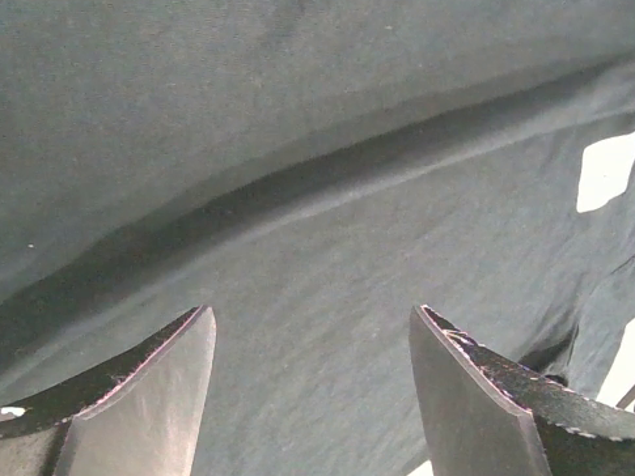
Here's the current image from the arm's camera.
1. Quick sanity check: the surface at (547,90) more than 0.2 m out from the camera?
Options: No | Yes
Yes
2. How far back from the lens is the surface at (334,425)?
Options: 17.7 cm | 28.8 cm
28.8 cm
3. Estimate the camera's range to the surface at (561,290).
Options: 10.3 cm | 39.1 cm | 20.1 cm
39.1 cm
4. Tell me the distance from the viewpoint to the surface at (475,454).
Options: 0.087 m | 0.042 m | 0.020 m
0.087 m
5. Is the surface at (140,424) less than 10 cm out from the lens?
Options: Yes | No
Yes
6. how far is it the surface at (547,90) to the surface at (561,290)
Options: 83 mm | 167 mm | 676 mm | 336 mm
167 mm
